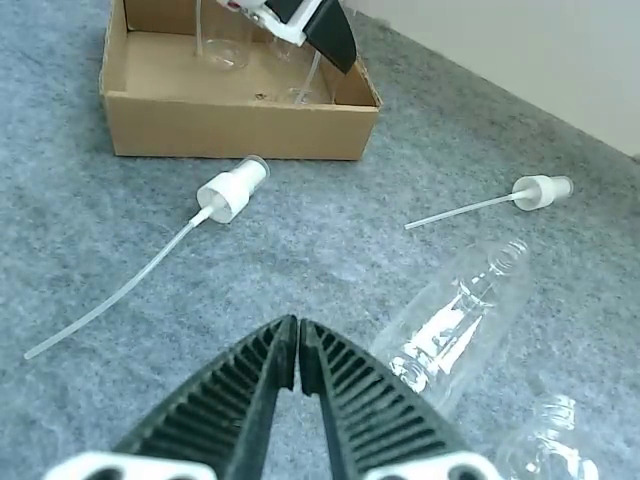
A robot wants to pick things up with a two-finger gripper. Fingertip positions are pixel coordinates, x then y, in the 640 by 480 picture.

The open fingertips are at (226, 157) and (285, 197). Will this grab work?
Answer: No

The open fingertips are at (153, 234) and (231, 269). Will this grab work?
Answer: No

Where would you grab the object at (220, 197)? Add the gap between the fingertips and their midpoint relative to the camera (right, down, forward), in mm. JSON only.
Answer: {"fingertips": [[200, 182], [262, 221]], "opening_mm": 43, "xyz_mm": [-55, -22, 248]}

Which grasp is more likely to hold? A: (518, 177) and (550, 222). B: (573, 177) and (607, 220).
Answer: A

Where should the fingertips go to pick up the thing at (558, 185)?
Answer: [[483, 202], [579, 196]]

